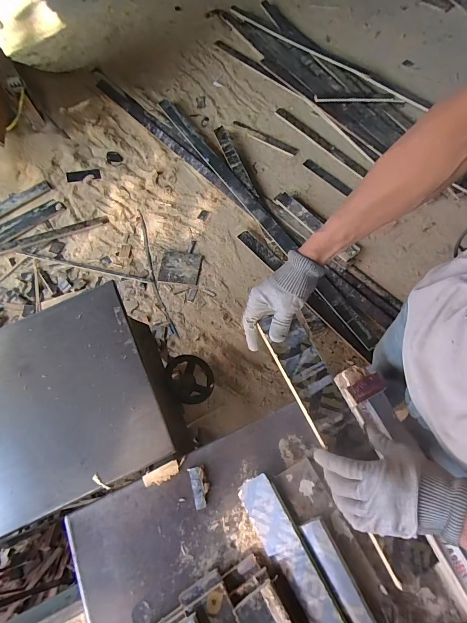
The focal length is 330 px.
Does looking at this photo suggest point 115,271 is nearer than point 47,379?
No

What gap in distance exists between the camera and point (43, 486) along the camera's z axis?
22.12 inches

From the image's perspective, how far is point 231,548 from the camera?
515 mm

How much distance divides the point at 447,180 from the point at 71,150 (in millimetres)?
1926

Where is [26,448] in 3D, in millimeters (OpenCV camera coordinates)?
(-376, 249, 591)

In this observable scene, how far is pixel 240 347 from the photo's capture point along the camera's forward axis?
1.408m

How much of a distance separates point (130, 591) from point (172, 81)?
2.466 m

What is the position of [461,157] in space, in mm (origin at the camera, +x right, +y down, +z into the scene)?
(255, -173, 365)

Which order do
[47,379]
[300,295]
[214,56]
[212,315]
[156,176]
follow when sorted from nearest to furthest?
[300,295] < [47,379] < [212,315] < [156,176] < [214,56]

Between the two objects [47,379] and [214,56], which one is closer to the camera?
[47,379]

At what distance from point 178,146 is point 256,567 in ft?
6.399

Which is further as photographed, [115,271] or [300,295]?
[115,271]

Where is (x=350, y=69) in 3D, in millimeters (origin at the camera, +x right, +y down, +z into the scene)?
(771, -1600, 2151)

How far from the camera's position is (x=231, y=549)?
51.3cm

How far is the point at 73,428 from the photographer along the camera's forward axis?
1.983 feet

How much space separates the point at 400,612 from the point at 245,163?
1.872m

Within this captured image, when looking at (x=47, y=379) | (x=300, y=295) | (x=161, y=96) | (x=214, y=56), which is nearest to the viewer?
(x=300, y=295)

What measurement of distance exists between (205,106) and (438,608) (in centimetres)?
236.5

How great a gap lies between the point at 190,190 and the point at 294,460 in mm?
1560

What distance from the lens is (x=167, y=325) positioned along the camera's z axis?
144.4 centimetres

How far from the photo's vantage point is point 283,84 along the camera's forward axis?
214.7 centimetres

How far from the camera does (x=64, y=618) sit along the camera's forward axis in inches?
20.53

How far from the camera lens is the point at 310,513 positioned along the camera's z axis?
1.663 ft
